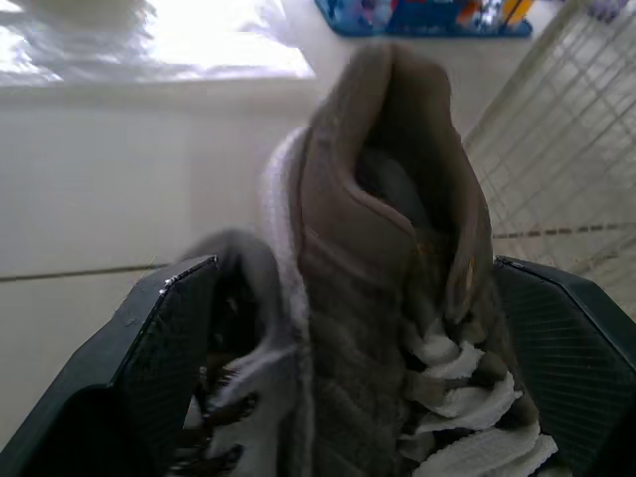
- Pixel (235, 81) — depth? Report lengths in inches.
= 10.1
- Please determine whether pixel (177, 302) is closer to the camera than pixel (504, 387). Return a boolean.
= true
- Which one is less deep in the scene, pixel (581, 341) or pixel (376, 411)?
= pixel (581, 341)
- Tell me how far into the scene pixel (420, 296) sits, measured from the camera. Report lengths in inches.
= 4.2
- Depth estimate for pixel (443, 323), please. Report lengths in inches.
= 4.1
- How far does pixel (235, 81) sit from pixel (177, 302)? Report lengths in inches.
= 8.6
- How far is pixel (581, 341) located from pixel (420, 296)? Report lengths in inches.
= 1.7
